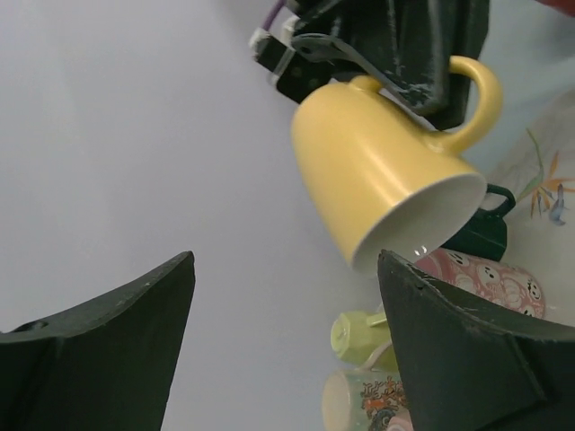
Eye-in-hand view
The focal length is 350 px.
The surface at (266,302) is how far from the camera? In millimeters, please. 540
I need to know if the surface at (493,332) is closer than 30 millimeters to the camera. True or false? false
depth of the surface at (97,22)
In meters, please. 0.456
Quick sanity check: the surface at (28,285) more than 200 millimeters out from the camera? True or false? true
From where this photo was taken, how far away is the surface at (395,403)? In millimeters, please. 387
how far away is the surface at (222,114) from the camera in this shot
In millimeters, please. 496
